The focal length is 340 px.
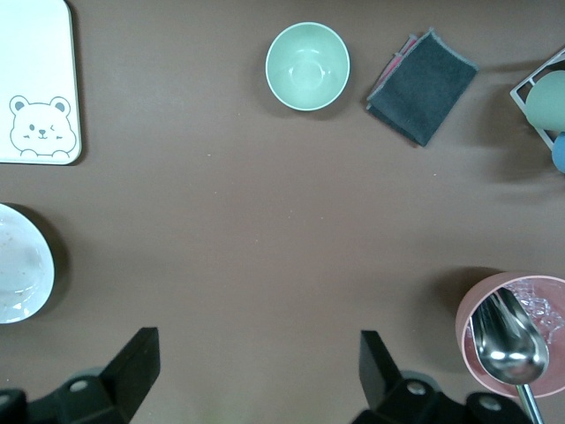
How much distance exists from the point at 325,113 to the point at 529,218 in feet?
1.240

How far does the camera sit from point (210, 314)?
61.9 centimetres

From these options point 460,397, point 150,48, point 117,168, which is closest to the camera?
point 150,48

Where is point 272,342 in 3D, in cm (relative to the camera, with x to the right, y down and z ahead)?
(-2.3, 23.5, 62.2)

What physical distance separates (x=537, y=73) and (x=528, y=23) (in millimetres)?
75

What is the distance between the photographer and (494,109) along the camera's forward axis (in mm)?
531

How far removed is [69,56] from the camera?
54.9cm

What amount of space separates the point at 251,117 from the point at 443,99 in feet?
0.989

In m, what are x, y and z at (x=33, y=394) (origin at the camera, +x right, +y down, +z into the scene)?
(-0.496, 0.358, 0.671)

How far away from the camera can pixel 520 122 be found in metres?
0.532

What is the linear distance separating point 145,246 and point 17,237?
9.17 inches

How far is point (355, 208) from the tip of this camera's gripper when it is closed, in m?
0.432

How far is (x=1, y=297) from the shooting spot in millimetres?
620

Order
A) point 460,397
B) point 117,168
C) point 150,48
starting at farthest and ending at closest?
point 460,397 > point 117,168 > point 150,48

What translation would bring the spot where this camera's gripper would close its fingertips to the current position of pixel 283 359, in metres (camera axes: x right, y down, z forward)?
(0.009, 0.208, 0.462)

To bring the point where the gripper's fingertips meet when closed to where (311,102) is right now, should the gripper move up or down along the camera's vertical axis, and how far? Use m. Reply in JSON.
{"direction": "up", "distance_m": 0.231}

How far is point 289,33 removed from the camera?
491mm

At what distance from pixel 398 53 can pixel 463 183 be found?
231mm

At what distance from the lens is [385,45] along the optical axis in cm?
52.3

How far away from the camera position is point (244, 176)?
57.2cm

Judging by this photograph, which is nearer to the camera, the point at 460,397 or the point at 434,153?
the point at 434,153

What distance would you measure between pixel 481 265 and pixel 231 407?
525 mm

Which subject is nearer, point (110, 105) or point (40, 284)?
point (110, 105)

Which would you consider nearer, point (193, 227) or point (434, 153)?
point (434, 153)

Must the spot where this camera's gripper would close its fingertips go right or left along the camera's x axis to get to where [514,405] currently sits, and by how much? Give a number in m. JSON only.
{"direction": "right", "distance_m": 0.076}

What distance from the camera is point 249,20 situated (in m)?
0.528

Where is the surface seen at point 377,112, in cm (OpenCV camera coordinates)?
(14.4, -15.7, 53.0)
